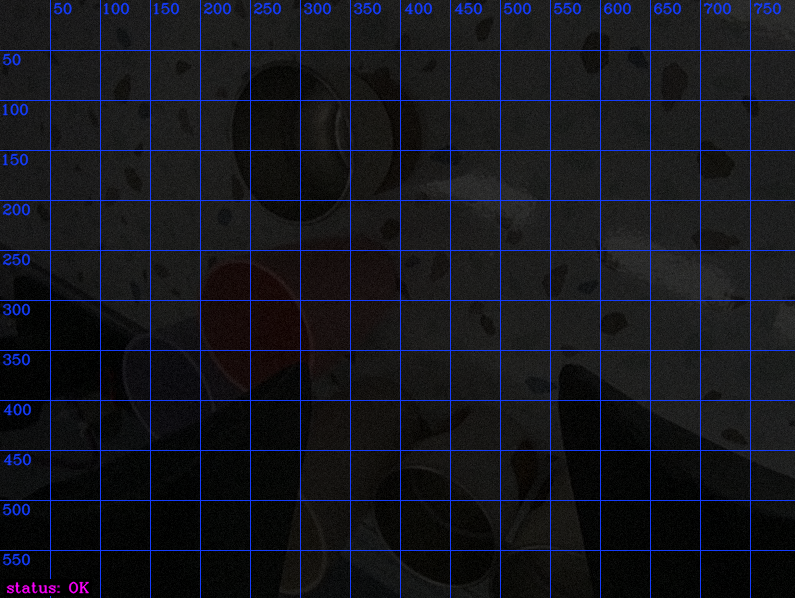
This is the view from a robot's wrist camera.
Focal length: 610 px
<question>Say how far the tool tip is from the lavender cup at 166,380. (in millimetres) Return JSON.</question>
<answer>{"value_mm": 305}</answer>
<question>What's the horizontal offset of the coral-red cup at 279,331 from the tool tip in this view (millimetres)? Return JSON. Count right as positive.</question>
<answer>{"right_mm": -93}</answer>
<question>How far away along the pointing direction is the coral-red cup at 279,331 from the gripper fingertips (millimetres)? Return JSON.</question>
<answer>{"value_mm": 136}</answer>
